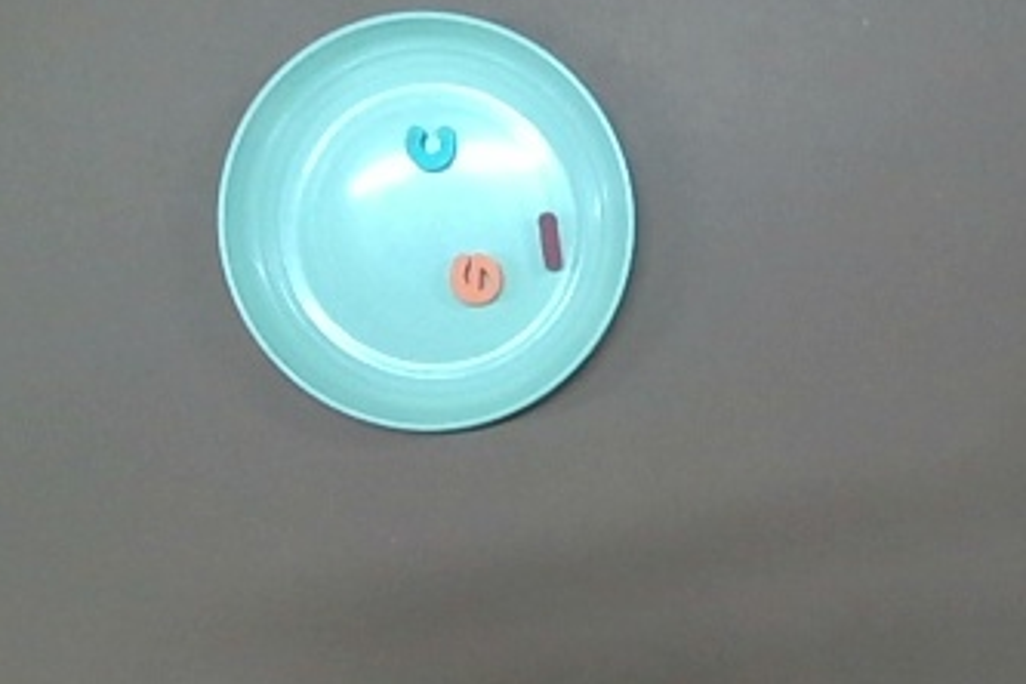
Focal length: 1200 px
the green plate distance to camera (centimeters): 58.4
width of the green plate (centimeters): 19.9
